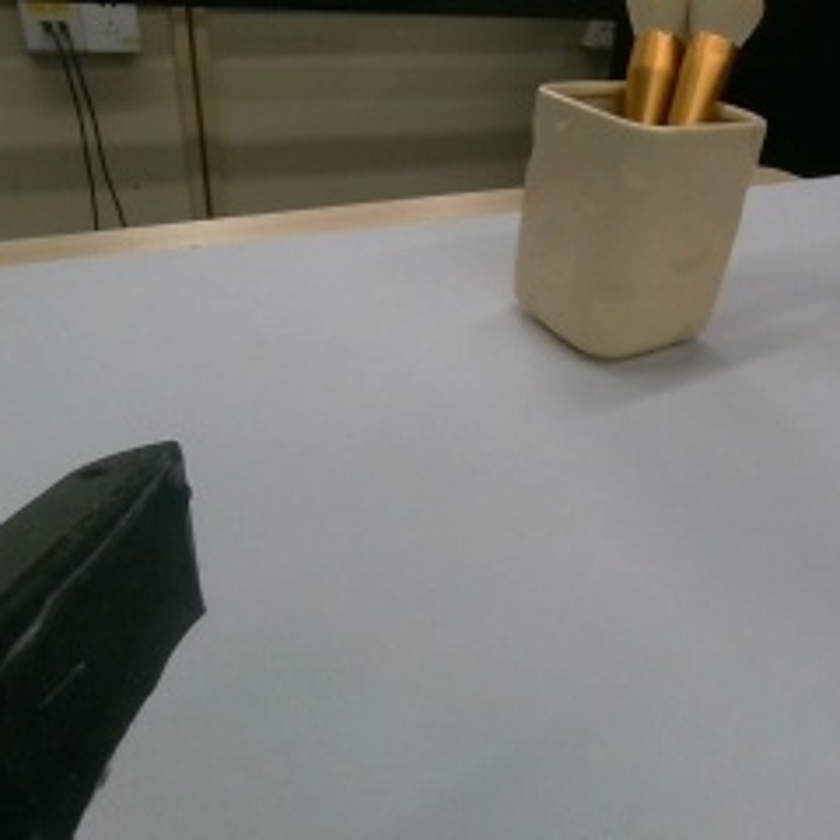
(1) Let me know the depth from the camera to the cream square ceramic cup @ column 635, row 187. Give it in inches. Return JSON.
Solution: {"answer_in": 12.0}
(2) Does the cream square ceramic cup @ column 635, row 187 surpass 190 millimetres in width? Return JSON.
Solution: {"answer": false}
